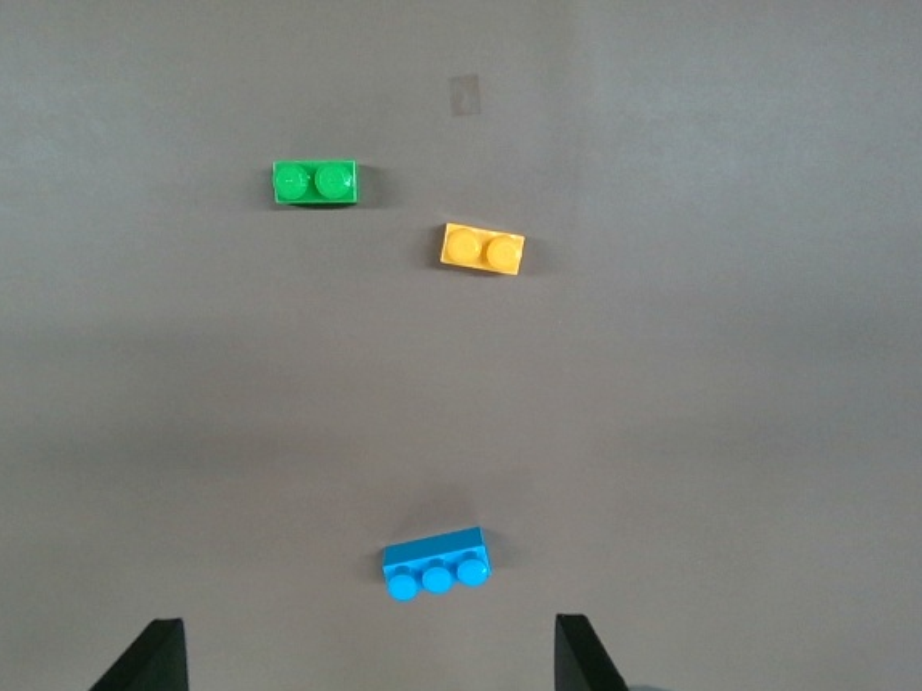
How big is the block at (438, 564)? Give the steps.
Physical span: about 9.5 cm
Opposite edges: (384, 576), (488, 554)
Span in the image = sqrt((488 - 384)^2 + (576 - 554)^2) = 106 px
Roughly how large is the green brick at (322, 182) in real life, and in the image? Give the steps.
Physical span: about 6.1 cm
Opposite edges: (273, 182), (355, 182)
Span in the image = 355 - 273 = 82 px
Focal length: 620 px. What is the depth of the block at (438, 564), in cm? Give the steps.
Distance from the camera = focal length * physical span / span in the image = 620 * 9.5 / 106 = 55.6 cm
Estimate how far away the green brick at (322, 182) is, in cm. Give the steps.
Distance from the camera = focal length * physical span / span in the image = 620 * 6.1 / 82 = 46.1 cm
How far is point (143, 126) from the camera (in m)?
0.498
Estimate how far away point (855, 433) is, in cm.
56.5
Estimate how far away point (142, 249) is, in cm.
52.3
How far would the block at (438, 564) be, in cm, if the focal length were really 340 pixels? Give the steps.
Distance from the camera = focal length * physical span / span in the image = 340 * 9.5 / 106 = 30.5 cm
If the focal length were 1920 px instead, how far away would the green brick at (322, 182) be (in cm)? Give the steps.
Distance from the camera = focal length * physical span / span in the image = 1920 * 6.1 / 82 = 142.8 cm
